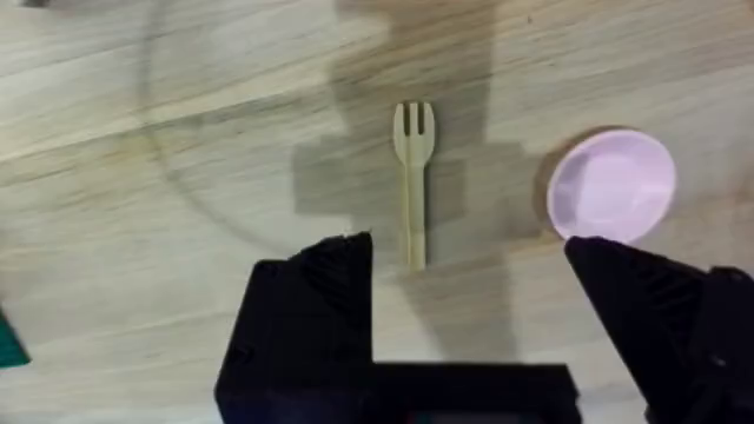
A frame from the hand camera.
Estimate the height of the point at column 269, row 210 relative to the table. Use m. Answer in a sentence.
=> Its height is 0.000 metres.
